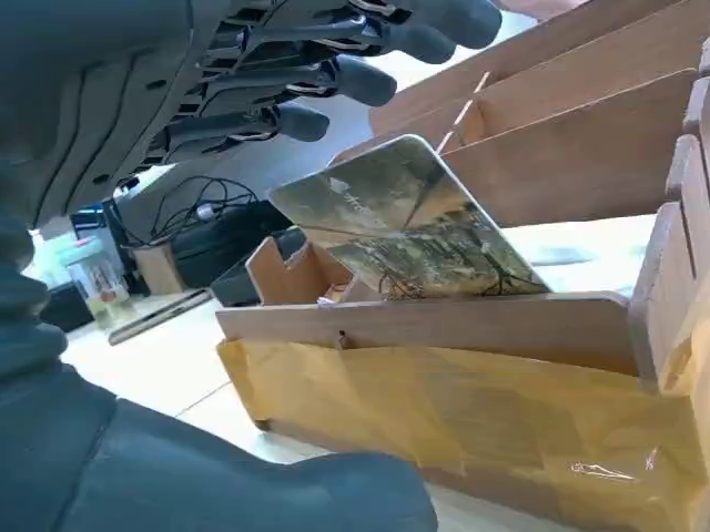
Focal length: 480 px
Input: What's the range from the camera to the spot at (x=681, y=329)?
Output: Approx. 10.2 centimeters
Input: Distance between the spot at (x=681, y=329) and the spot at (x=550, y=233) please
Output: Approx. 5.5 centimeters
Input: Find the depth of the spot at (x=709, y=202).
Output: Approx. 11.9 centimeters
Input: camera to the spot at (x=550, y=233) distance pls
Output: Approx. 15.0 centimeters
